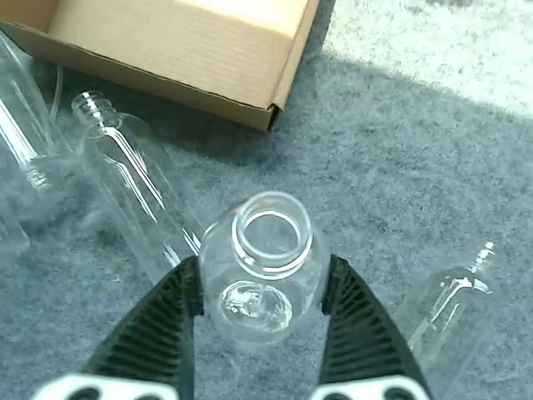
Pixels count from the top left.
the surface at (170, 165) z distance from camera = 21.9 cm
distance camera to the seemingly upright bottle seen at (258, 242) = 11.8 cm
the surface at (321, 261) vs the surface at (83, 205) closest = the surface at (321, 261)
